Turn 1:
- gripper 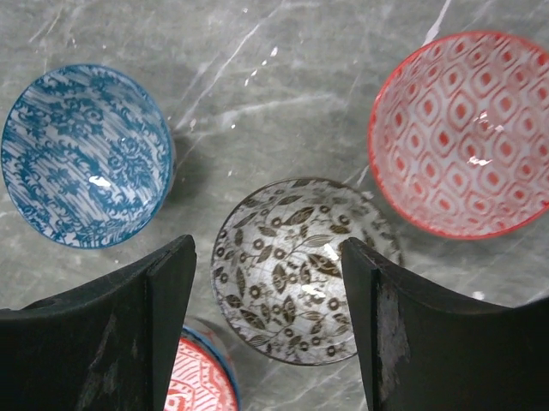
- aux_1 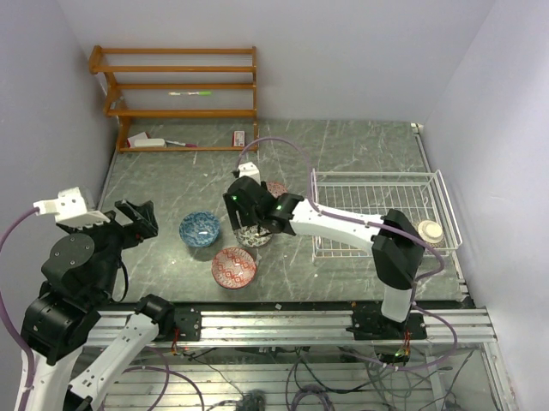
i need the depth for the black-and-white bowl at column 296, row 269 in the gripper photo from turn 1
10.0 inches

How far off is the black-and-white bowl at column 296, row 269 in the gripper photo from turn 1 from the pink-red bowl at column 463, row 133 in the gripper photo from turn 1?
6.0 inches

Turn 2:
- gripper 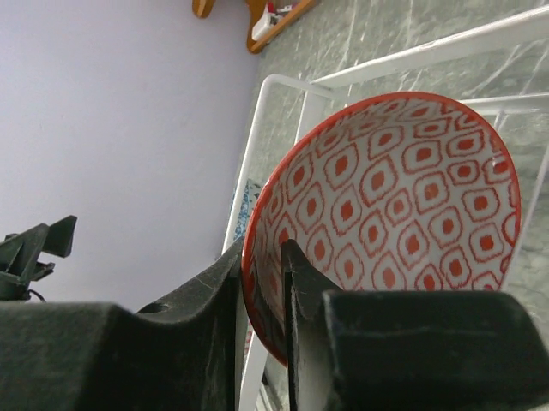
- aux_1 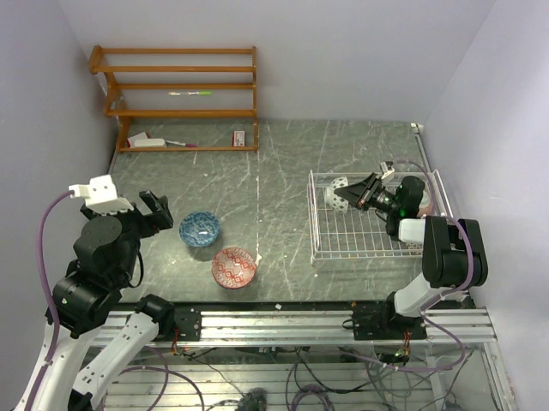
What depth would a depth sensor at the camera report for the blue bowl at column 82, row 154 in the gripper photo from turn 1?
10.1 inches

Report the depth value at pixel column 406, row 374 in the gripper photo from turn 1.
2.9 inches

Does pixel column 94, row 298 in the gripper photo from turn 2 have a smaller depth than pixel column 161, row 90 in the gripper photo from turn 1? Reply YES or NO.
NO

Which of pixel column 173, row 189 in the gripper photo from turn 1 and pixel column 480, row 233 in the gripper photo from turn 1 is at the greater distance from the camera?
pixel column 173, row 189 in the gripper photo from turn 1

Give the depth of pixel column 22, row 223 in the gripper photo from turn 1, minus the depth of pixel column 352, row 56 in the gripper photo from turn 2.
-4.2 inches

